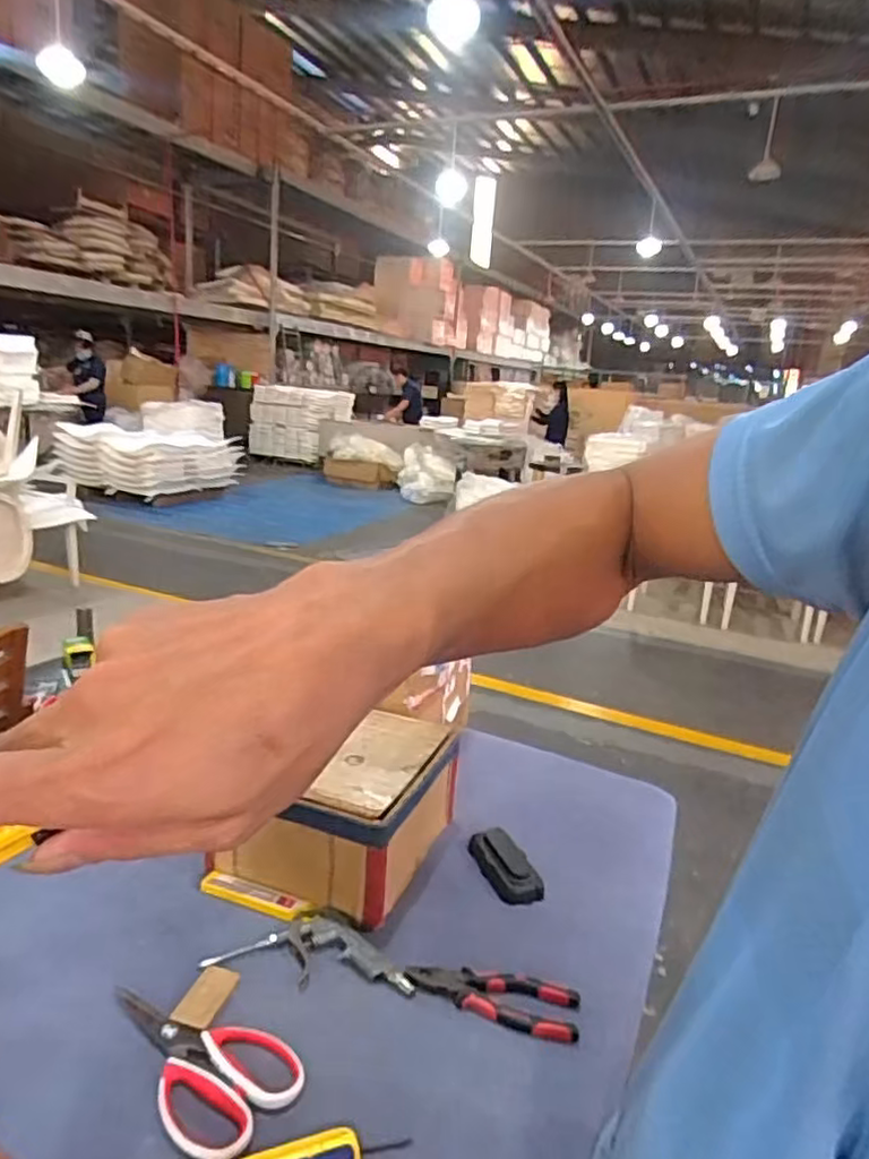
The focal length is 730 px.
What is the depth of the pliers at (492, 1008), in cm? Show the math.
Opposite edges: (406, 978), (573, 1023)
Real size across the line of sight ≈ 15.6 cm
Size in pixels = √((573 − 406)² + (1023 − 978)²) = 173 px
Distance from the camera = focal length × real size / size in pixels = 730 × 15.6 / 173 = 65.8 cm
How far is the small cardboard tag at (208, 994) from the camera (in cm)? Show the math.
Opposite edges: (229, 968), (185, 1027)
Real size across the line of sight ≈ 6.3 cm
Size in pixels = √((229 − 185)² + (1027 − 968)²) = 74 px
Distance from the camera = focal length × real size / size in pixels = 730 × 6.3 / 74 = 62.1 cm
